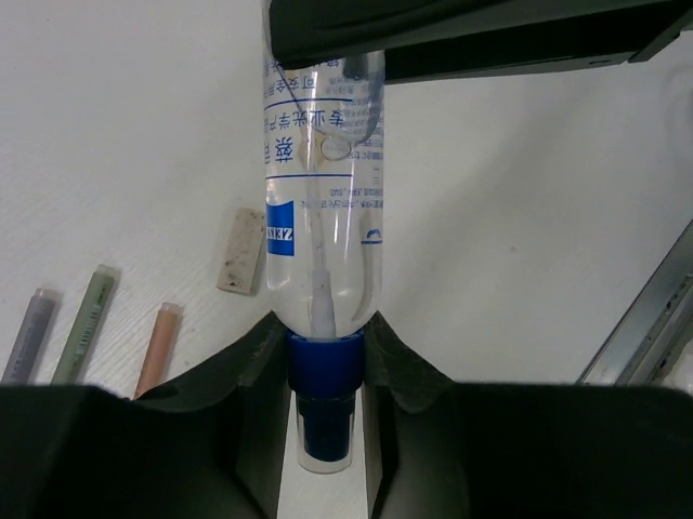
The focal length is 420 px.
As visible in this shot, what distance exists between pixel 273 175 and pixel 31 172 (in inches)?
9.29

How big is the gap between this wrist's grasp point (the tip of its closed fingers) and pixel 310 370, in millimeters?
38

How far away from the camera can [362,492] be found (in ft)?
0.820

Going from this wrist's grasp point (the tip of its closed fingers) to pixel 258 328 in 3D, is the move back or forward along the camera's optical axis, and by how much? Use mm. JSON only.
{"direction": "back", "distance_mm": 32}

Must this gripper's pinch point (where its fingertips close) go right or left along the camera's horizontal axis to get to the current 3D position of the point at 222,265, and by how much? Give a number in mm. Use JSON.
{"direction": "left", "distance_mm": 68}

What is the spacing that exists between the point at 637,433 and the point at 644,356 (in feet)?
1.123

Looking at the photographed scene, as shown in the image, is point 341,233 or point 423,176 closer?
point 341,233

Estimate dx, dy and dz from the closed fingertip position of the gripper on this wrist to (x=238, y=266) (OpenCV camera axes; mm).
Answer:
(-58, -17, 110)

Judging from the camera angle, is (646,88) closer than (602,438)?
No

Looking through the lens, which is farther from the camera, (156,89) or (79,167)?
(156,89)

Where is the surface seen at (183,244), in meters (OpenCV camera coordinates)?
(-0.100, -0.013, 0.267)

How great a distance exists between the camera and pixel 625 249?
31.9cm

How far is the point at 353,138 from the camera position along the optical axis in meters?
0.105

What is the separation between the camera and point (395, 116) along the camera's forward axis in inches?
12.36

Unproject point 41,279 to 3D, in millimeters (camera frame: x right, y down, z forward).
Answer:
(-179, 8, 250)

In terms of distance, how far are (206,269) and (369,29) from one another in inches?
8.28

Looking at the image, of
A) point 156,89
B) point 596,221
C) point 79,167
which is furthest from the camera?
point 596,221

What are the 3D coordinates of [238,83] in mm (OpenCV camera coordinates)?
(-74, -130, 300)

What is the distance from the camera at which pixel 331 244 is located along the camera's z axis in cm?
11.0

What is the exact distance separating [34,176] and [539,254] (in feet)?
1.126

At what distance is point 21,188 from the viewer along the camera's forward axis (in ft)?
0.852

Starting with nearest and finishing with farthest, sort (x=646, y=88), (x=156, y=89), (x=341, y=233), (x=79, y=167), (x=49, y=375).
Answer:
1. (x=341, y=233)
2. (x=49, y=375)
3. (x=79, y=167)
4. (x=156, y=89)
5. (x=646, y=88)

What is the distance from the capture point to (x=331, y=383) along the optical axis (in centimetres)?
11.2

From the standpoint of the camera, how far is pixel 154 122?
0.283 meters

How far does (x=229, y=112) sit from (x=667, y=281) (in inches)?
13.81

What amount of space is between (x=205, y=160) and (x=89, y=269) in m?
0.100

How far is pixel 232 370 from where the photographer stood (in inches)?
3.46
